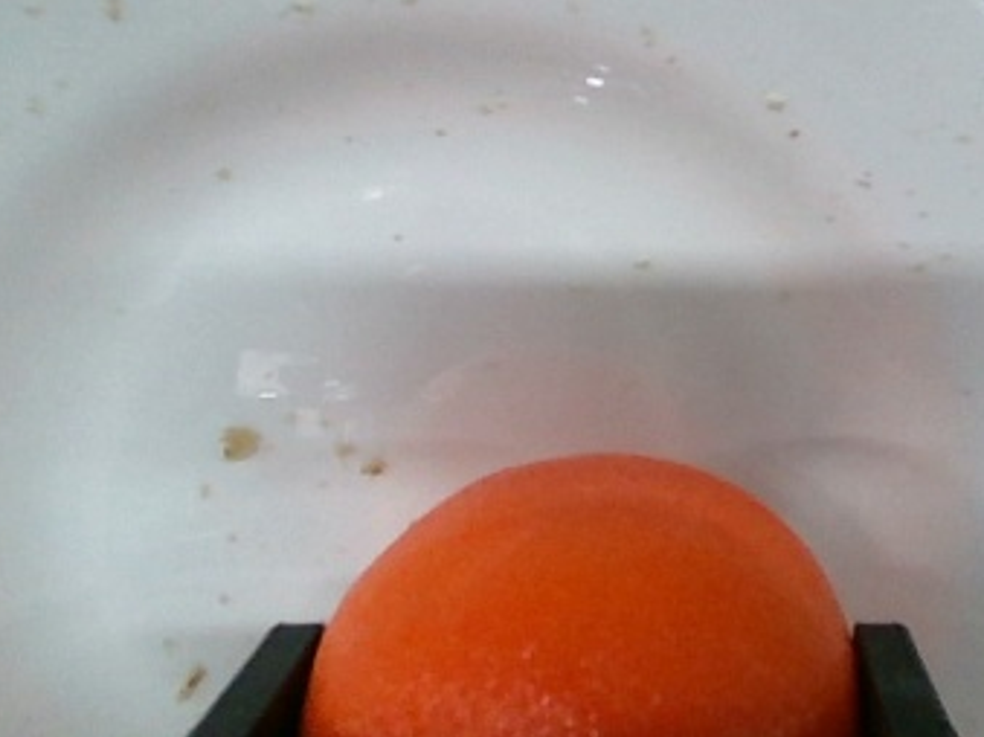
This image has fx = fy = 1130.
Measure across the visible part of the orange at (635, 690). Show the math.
True size ~ 6.2 cm
Opposite edges: (312, 690), (854, 690)
Size in pixels = 854 - 312 = 542 px
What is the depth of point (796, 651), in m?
0.127
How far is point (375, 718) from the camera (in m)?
0.120
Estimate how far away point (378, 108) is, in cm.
16.6
